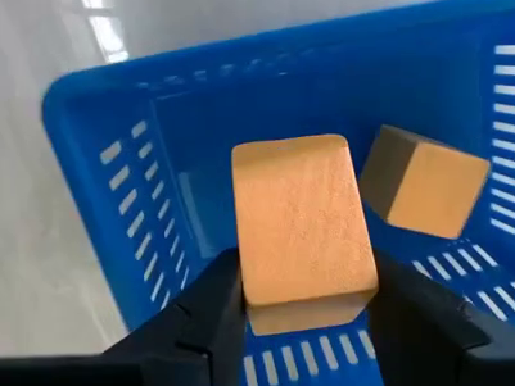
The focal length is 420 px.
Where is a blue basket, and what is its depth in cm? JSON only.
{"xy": [513, 69], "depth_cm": 14.8}
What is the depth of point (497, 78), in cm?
15.6
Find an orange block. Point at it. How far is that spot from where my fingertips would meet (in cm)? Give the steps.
Where the fingertips would meet: pixel (315, 272), depth ≈ 10.9 cm
Orange block: pixel (307, 259), depth ≈ 8.9 cm
Forward = object depth - fingertip depth = 8.9 - 10.9 = -2.0 cm
Right of the fingertips ≈ -0.4 cm
Down from the fingertips ≈ -0.6 cm
Straight-line distance = sqrt(forward^2 + right^2 + down^2) = sqrt((-2.0)^2 + (-0.4)^2 + (-0.6)^2) = 2.1 cm
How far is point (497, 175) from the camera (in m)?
0.168
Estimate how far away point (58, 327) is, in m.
0.172
